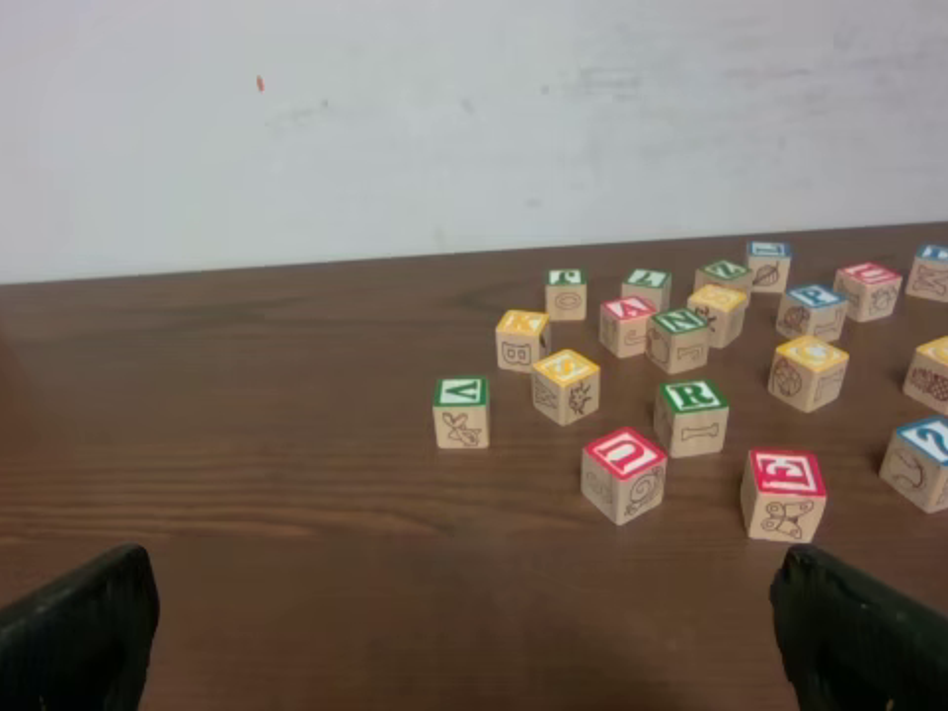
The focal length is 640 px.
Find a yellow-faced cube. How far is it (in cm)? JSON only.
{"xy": [806, 368], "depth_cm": 36.3}
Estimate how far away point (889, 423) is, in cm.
36.1
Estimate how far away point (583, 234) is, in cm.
61.2
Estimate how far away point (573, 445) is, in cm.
36.9
